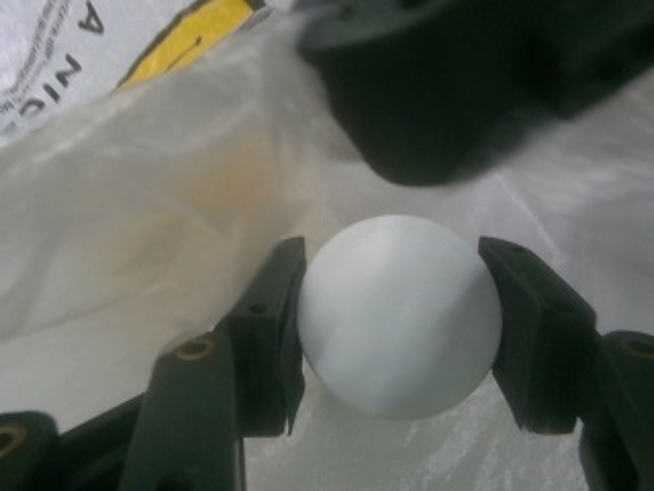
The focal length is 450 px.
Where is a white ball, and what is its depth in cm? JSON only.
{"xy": [399, 301], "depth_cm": 7.2}
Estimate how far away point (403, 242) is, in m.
0.077
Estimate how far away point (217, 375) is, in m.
0.062
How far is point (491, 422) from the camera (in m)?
0.158
